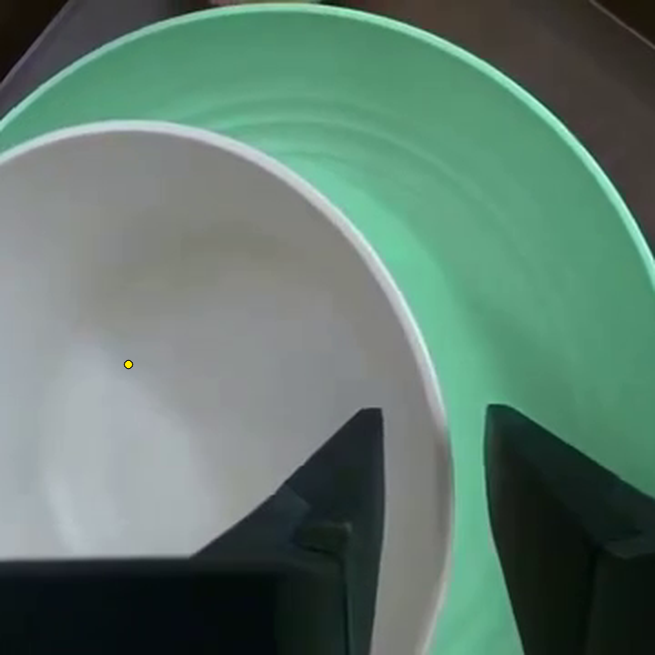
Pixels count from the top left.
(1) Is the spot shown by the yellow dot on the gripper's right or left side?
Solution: left
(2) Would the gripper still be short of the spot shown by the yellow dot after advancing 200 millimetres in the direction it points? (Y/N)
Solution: N
